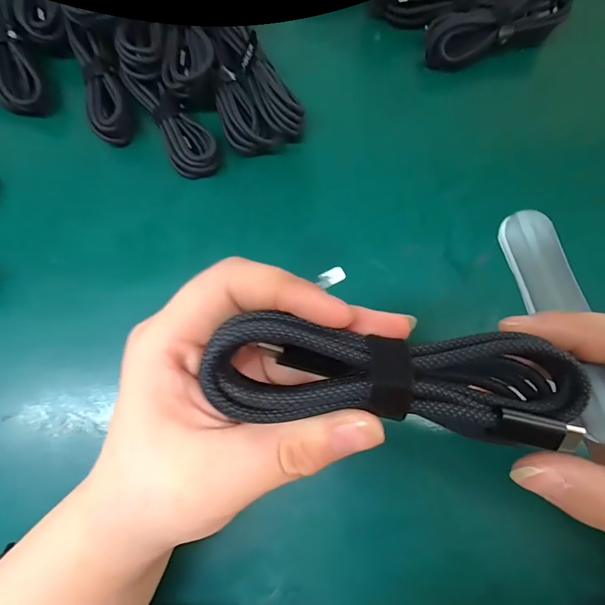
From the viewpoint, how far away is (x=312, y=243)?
259 mm

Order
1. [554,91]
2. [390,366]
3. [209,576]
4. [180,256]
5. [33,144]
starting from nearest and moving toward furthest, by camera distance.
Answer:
1. [390,366]
2. [209,576]
3. [180,256]
4. [33,144]
5. [554,91]

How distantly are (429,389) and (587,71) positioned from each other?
460mm

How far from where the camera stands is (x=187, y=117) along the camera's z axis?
276 millimetres

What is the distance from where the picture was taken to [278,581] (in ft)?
0.698

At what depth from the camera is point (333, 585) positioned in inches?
8.36

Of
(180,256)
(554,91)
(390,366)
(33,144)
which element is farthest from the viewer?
(554,91)

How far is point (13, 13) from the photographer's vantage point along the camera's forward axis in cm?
28.1

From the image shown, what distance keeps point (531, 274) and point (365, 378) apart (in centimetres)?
8.1

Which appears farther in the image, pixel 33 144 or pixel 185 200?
pixel 33 144

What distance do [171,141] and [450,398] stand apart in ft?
0.845

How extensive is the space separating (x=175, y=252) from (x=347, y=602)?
24.4 cm

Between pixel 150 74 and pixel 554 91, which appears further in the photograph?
pixel 554 91

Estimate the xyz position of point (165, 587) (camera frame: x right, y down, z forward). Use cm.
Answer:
(-7.6, 16.0, 21.1)

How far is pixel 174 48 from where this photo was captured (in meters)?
0.267

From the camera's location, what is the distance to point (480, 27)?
0.857 ft

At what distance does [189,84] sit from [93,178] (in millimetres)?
102

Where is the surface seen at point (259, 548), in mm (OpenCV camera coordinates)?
(-25, 144, 218)

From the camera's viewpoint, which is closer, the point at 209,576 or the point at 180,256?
the point at 209,576

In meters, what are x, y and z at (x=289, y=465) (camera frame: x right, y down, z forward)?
(-0.003, 0.044, 0.100)

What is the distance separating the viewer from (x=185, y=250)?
0.861ft

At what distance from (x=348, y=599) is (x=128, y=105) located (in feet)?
1.204

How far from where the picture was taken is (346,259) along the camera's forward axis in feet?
0.835
